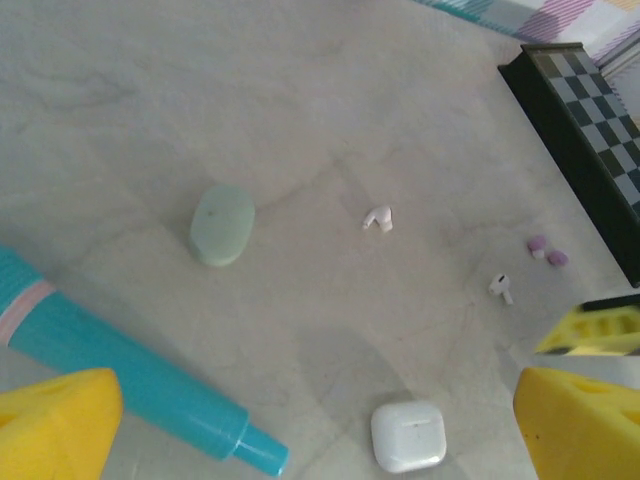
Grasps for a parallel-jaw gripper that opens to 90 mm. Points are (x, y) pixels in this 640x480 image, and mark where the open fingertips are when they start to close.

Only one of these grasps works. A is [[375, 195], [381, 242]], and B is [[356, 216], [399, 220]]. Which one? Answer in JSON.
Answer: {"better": "A", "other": "slips"}

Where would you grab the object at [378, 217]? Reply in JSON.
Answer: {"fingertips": [[370, 236], [390, 201]]}

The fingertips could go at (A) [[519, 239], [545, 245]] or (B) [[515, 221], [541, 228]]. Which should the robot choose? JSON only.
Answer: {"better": "A", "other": "misses"}

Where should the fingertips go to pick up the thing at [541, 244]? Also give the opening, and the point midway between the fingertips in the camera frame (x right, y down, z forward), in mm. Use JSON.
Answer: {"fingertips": [[531, 228], [536, 267]], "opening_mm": 50, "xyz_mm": [249, 7, 443]}

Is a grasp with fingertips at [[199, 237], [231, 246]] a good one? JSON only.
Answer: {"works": false, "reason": "too_narrow"}

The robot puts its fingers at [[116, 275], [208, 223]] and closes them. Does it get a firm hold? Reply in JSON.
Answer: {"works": false, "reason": "finger_hits_object"}

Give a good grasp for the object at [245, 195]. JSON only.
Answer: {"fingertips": [[177, 214], [257, 246]]}

